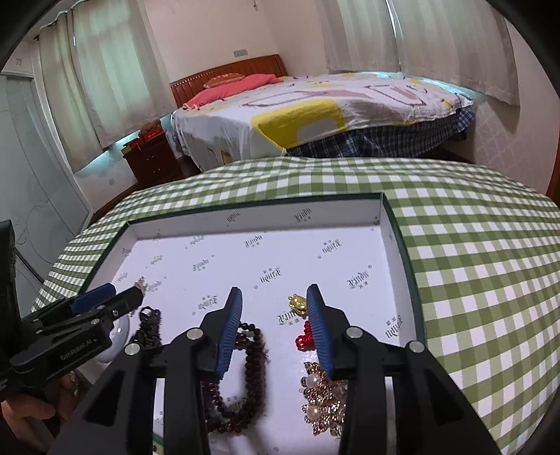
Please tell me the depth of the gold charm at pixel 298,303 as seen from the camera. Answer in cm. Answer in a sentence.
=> Looking through the camera, the gold charm at pixel 298,303 is about 14.9 cm away.
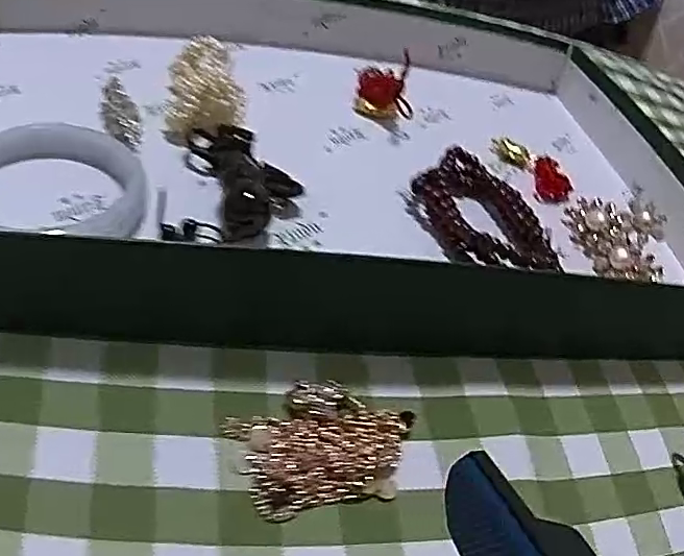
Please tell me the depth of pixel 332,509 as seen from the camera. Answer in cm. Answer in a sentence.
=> Looking through the camera, pixel 332,509 is about 14.3 cm away.
